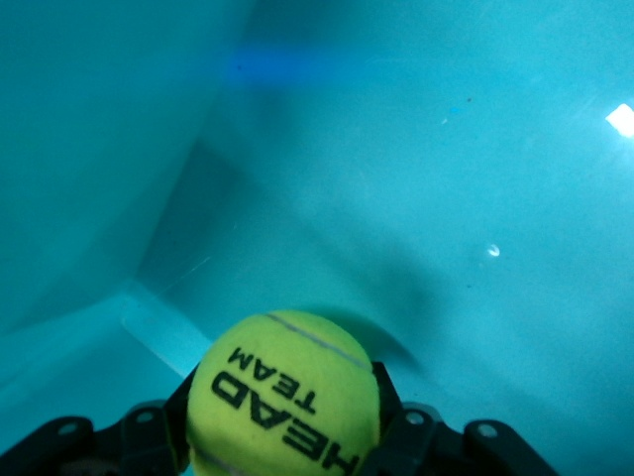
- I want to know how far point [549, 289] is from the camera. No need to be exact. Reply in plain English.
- Estimated at 13 centimetres.
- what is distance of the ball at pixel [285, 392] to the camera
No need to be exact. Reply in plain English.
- About 11 centimetres.
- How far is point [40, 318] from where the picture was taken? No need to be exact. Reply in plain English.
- About 14 centimetres.
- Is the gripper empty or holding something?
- It is holding a ball between its fingers.
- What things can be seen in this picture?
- A yellow-green ball, a pair of black gripper fingers and the blue inside surfaces of what looks like a bin or tub.
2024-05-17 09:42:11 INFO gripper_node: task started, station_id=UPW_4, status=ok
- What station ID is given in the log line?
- UPW_4
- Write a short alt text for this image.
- A robot gripper holding a tennis ball against a plain blue background.
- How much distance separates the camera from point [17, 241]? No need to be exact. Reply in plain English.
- Maybe 11 centimetres.
